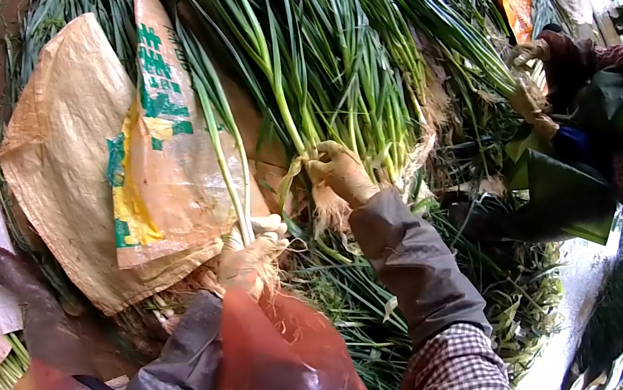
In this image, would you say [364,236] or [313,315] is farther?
[364,236]

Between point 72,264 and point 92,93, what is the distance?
0.315 metres

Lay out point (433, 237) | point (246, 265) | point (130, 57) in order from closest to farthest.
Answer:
point (246, 265), point (433, 237), point (130, 57)

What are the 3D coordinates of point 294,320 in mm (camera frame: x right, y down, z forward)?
(-19, 169, 374)

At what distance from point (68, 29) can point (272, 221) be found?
1.732 ft

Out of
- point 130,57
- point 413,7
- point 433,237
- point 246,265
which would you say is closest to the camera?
point 246,265

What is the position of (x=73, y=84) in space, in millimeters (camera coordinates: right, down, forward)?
(-402, -197, 361)

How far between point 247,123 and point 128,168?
224mm

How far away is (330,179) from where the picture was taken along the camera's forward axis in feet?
1.532

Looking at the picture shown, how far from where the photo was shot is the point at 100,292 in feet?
1.362

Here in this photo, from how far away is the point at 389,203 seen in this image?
405 mm

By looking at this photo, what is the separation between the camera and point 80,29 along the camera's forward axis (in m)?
0.357

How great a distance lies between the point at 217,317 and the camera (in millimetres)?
317

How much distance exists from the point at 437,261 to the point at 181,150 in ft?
1.320

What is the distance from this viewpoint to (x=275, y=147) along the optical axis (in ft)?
1.685

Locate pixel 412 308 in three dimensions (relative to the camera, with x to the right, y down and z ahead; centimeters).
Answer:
(13.5, 14.4, 34.9)

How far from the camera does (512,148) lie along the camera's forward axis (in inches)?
30.46

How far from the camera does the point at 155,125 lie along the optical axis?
1.252 ft

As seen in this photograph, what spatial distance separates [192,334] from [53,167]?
1.284 ft

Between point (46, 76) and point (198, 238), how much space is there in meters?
0.401

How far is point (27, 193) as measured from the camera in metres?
0.359

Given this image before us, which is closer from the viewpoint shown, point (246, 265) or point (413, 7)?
point (246, 265)
